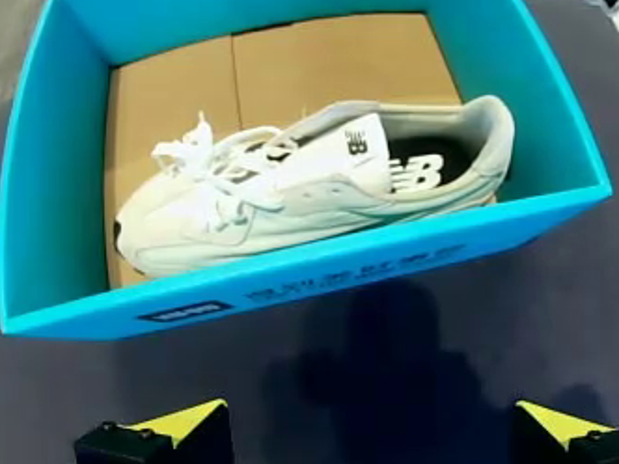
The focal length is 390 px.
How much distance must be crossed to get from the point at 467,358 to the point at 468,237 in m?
0.135

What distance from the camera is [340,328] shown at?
30.2cm

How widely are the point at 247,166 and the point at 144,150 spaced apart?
0.170 m

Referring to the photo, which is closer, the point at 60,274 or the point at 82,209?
the point at 60,274

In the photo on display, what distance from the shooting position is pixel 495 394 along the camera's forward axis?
0.914 feet

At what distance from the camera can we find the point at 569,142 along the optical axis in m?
0.202

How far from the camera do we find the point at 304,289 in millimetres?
264

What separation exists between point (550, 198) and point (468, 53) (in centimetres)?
19.3

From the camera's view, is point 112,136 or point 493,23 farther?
point 112,136

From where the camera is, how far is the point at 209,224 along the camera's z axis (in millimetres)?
241

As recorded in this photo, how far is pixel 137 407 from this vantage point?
294 mm

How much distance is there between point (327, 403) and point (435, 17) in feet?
1.265

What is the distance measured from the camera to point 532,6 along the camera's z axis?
0.392m

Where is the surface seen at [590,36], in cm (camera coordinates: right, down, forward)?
(35.8, -27.8, 37.9)

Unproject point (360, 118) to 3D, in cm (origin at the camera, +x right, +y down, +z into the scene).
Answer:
(2.9, -6.9, 22.8)

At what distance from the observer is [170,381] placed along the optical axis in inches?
11.76

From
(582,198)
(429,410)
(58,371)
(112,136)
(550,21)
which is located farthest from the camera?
(550,21)

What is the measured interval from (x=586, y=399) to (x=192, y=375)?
1.152ft

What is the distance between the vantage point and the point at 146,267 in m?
0.259

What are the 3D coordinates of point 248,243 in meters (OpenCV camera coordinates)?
(-0.037, 0.006, 0.240)

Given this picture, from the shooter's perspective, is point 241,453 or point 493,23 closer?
point 493,23

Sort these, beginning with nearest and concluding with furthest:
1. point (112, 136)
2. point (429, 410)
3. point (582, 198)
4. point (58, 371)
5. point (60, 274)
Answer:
point (582, 198)
point (60, 274)
point (429, 410)
point (58, 371)
point (112, 136)

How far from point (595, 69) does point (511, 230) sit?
0.341m
